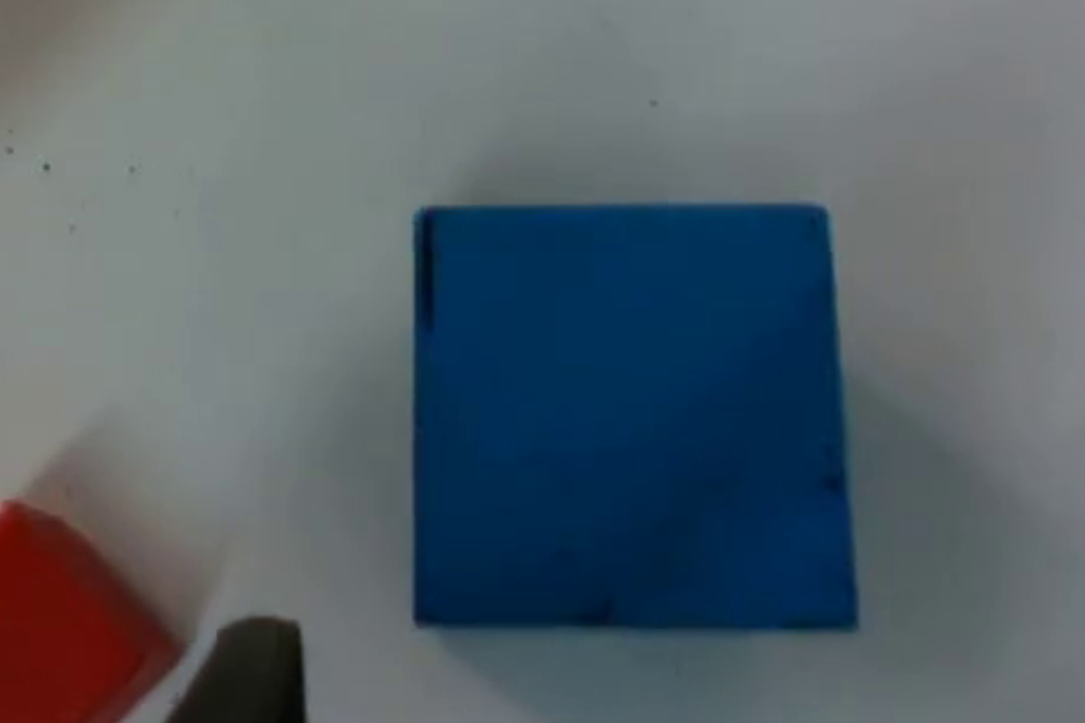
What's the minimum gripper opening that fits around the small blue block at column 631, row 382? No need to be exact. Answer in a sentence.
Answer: It's about 5cm across.
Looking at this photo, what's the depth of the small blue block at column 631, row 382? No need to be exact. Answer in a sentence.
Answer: It's roughly 17cm from the lens.
